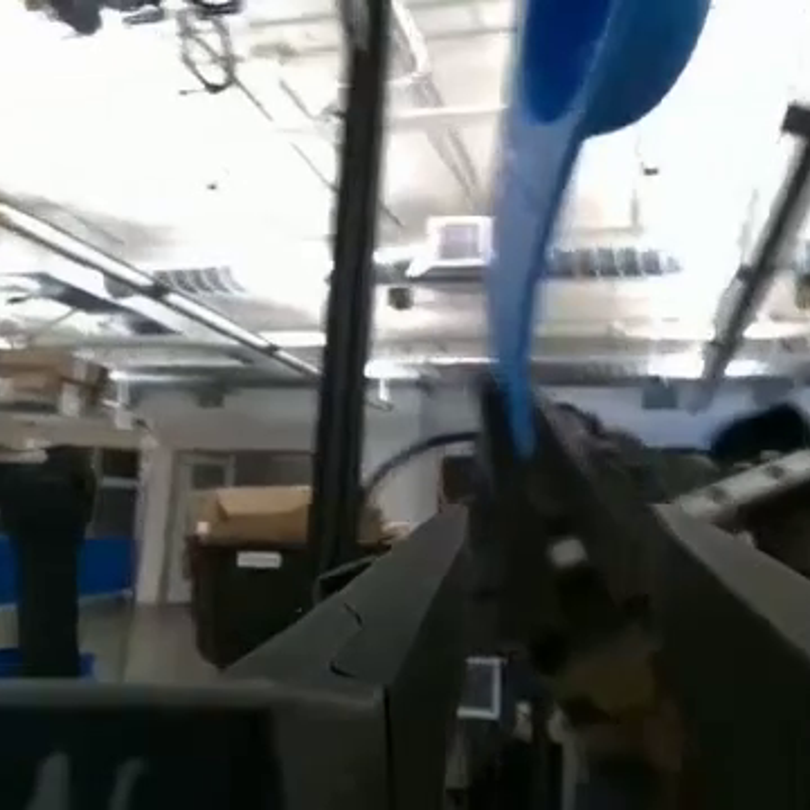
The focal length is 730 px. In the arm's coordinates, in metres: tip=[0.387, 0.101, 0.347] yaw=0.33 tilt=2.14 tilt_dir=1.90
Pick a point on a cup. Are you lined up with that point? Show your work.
Cup: at (606, 57)
Where the gripper would land if lowered vertically: (554, 533)
Error right in the picture ≈ 0.010 m
Error up in the picture ≈ -0.005 m, ignoring height (the point only appears above the landing spot because of the viewpoint)
Picture right, in the arm's axes = (cos(yaw), sin(yaw)) = (cos(0.33), sin(0.33)) = (0.946, 0.324)
Picture up, in the arm's axes = (-sin(yaw), cos(yaw)) = (-0.324, 0.946)
Move = error right × picture right + error up × picture up = 0.010 × (0.946, 0.324) + (-0.005) × (-0.324, 0.946) = (0.011, -0.001) m
Goal = tip + move = (0.387, 0.101) + (0.011, -0.001) = (0.398, 0.100) m
Length of the move = √(0.011² + (-0.001)²) = 0.011 m
Lined up (within 0.02 m)? 0.011 < 0.02, so yes
